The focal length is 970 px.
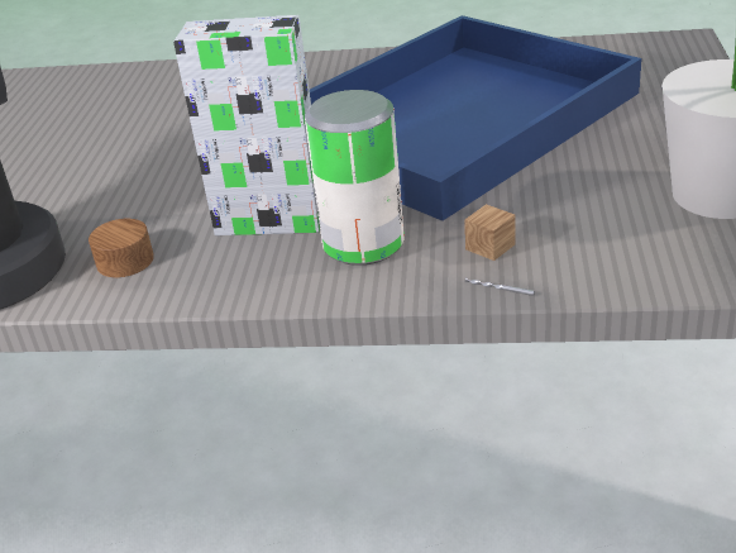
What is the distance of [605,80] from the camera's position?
914 millimetres

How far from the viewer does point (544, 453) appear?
1750 millimetres

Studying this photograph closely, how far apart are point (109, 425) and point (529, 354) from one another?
850mm

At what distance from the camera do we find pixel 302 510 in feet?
5.546

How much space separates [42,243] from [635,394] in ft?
4.437

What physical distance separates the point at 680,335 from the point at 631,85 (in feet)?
1.126

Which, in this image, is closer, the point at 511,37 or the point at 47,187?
the point at 47,187

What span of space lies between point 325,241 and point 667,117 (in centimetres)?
28.2

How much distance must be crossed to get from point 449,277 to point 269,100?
0.630 feet

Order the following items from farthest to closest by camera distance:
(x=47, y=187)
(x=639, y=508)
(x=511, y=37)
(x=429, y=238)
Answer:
(x=639, y=508) > (x=511, y=37) > (x=47, y=187) > (x=429, y=238)

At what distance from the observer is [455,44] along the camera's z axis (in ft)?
3.566

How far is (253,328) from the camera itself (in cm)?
72.6

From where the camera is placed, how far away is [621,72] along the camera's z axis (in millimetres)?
930

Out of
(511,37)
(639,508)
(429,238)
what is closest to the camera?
(429,238)

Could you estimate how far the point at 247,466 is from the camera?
5.872 feet

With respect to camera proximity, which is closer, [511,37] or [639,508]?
[511,37]

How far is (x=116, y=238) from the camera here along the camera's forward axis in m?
0.778

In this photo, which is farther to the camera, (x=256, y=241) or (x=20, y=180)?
(x=20, y=180)

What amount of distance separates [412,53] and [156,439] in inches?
43.10

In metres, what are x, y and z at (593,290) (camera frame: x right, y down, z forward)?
(0.164, 0.010, 0.710)

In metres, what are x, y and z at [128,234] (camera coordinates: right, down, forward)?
(-0.193, -0.034, 0.781)

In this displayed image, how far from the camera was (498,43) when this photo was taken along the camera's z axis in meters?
1.059

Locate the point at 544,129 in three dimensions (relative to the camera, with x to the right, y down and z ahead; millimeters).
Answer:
(157, -130, 868)
